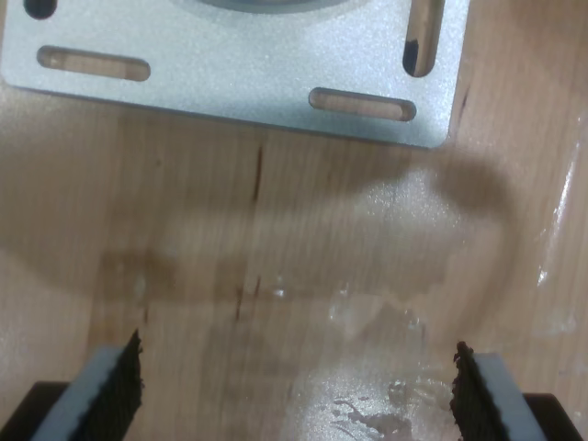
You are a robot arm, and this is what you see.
the silver mounting plate at pixel <230, 74> distance from viewpoint	16.1 cm
distance between the silver mounting plate at pixel <230, 74> and point <397, 49>	4.8 cm
point <230, 220> z distance from camera	17.0 cm
point <130, 87> depth value	16.0 cm
point <123, 74> camera distance	16.2 cm
point <397, 49> depth value	16.1 cm
sensor-to-point <153, 359> distance	17.4 cm
